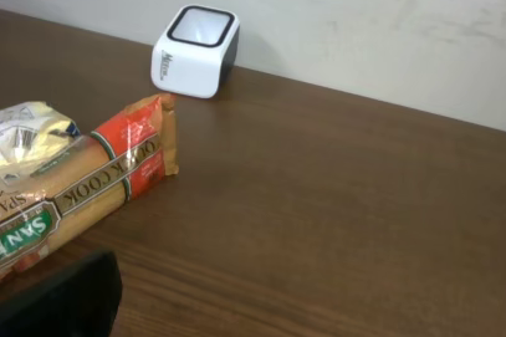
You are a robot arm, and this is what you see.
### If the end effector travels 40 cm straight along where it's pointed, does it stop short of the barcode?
no

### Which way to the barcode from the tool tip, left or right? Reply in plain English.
Should be left.

